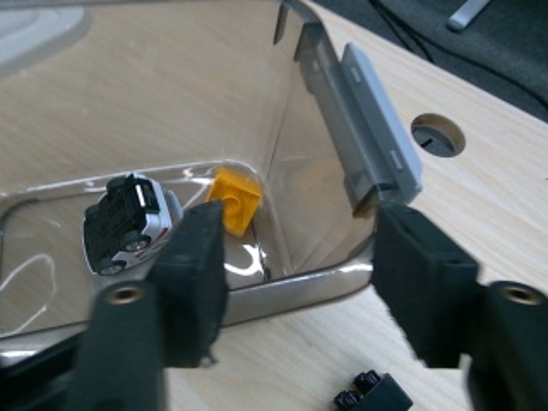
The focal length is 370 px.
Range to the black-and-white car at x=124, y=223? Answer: 20.6 centimeters, roughly.
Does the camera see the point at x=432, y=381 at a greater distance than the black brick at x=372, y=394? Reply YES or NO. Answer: YES
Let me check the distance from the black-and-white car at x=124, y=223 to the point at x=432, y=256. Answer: Looks like 17.5 centimeters.
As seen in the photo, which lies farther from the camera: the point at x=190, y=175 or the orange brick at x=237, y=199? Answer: The point at x=190, y=175 is further.
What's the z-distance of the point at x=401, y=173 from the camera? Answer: I'd say 16.1 centimeters.
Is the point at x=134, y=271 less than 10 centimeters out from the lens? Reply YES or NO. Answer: NO
